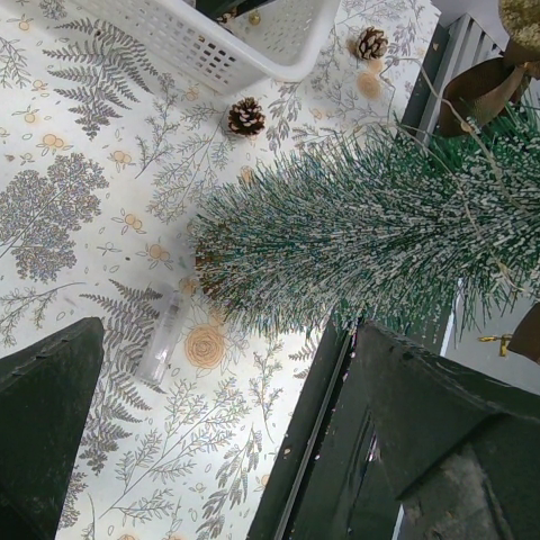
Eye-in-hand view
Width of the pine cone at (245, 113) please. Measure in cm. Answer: 3.7 centimetres.
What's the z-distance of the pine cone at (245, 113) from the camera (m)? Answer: 0.438 metres.
